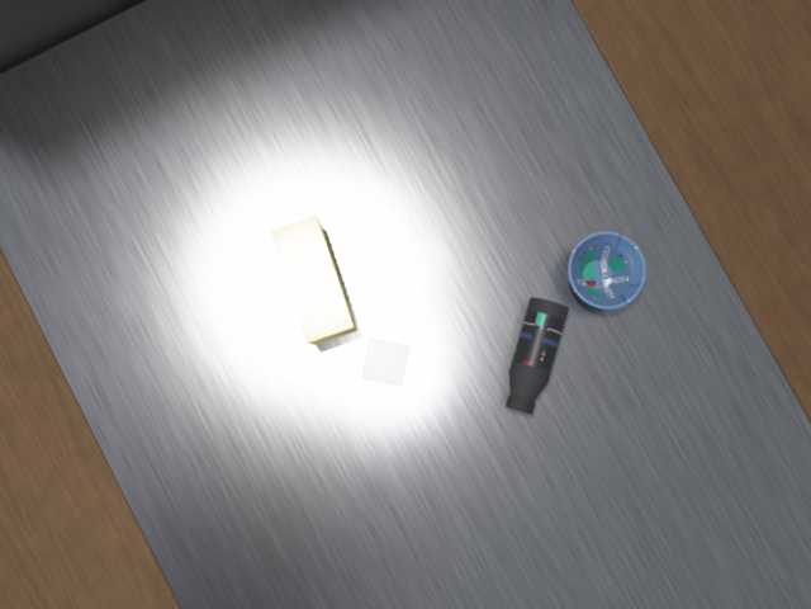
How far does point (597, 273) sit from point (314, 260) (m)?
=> 0.316
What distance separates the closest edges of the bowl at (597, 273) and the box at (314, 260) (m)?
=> 0.233
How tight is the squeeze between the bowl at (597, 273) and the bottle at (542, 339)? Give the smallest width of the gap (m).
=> 0.018
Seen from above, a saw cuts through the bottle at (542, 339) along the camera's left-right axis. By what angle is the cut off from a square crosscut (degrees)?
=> 12
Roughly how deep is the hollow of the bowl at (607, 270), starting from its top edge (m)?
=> 0.043
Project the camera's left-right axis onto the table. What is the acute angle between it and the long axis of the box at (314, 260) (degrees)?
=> 71
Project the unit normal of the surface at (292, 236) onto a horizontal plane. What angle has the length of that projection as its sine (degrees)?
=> 0
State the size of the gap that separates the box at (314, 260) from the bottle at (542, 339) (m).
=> 0.171
